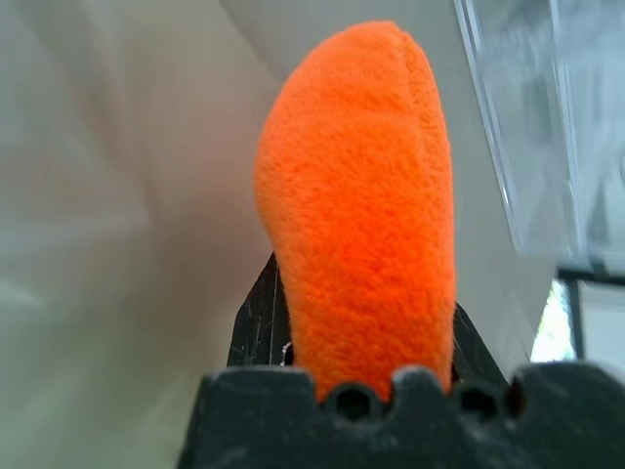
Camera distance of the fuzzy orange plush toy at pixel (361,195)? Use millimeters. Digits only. 60
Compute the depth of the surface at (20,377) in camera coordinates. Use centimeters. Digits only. 7.2
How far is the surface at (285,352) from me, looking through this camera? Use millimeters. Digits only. 66
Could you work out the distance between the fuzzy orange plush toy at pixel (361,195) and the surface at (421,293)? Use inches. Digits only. 0.7
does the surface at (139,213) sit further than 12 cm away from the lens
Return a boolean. false
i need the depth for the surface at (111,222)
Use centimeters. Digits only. 8.3
